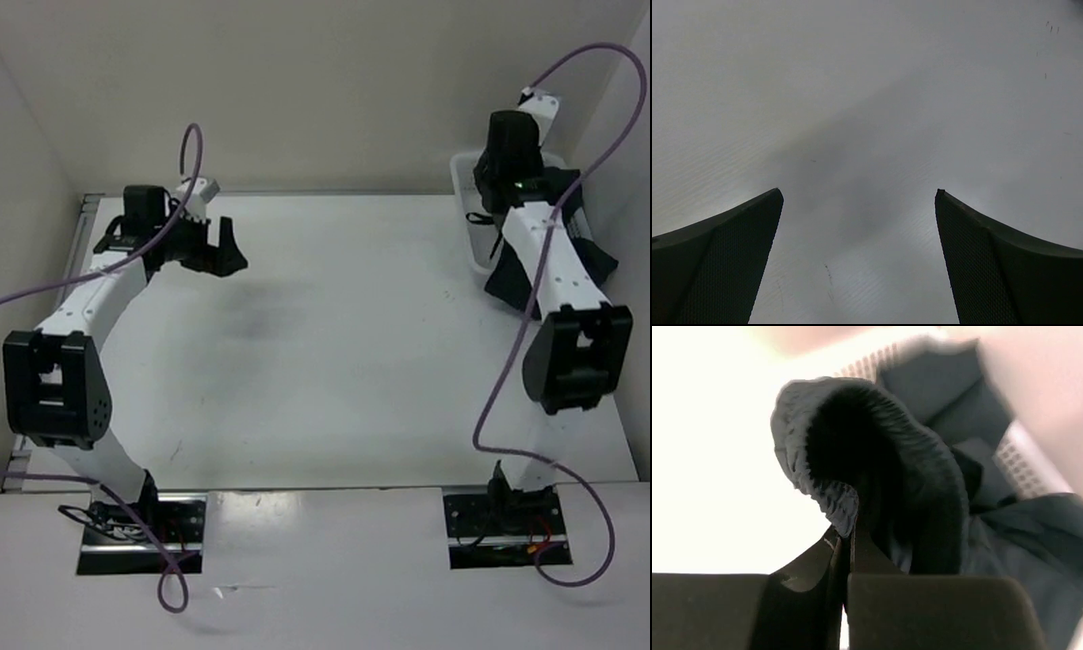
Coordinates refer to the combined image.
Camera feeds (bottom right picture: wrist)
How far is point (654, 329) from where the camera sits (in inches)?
9.82

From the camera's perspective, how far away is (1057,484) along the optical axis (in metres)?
0.355

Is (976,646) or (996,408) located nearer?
(976,646)

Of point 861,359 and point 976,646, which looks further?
point 861,359

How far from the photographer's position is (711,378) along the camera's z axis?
12.59 inches

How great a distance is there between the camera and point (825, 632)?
63 millimetres

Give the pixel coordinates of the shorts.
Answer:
(902, 453)

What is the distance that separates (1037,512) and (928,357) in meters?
0.235

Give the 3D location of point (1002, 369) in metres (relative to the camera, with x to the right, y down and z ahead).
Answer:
(0.164, -0.144, 0.370)

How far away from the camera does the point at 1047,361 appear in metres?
0.310

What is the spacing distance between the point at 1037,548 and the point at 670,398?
1.363 feet

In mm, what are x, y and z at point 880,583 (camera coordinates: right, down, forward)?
(1, 10, 34)

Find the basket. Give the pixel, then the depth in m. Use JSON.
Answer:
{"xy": [1024, 464], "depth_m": 0.365}

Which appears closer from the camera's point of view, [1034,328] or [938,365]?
[1034,328]

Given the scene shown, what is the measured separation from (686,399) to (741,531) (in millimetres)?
190

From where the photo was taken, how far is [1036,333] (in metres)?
0.305

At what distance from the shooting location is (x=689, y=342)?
0.896 ft

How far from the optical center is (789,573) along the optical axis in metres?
0.080

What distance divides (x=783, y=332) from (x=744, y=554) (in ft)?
0.938
